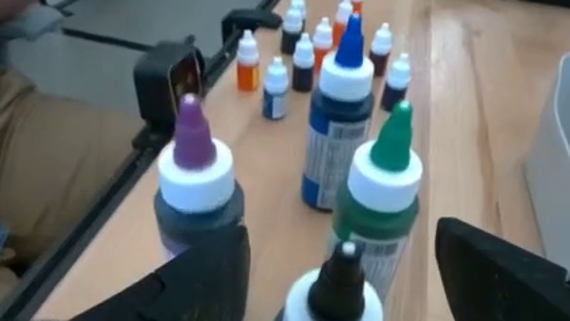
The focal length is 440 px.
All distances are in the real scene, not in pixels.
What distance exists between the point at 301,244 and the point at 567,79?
21.6 cm

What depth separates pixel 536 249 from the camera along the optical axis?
10.20 inches

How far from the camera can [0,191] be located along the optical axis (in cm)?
58.6

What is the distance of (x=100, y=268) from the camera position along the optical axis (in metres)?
0.23

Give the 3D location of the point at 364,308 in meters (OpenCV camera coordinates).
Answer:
(0.022, 0.040, 0.119)

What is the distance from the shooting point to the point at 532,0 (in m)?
0.59

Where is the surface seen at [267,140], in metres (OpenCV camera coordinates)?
(-0.013, -0.015, 0.323)

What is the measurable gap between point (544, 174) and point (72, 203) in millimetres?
556

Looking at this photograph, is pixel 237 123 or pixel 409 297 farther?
pixel 237 123

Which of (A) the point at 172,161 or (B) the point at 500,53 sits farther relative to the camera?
(B) the point at 500,53

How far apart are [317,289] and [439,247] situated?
1.31 inches

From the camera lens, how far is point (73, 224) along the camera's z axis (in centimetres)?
25.5

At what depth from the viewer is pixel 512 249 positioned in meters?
0.08

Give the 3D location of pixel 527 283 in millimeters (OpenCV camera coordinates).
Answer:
(39, 20, 69)

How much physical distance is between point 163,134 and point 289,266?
0.463 feet

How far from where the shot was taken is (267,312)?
21.9 cm

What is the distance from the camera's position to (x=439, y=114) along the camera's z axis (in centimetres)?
36.5

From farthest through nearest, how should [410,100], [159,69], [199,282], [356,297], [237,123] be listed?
[410,100] > [237,123] > [159,69] > [356,297] > [199,282]

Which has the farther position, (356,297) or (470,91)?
(470,91)

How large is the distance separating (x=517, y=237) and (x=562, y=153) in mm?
58

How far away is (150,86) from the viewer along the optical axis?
0.30 metres

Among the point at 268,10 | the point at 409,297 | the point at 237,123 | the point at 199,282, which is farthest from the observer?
the point at 268,10

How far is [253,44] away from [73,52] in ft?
6.40
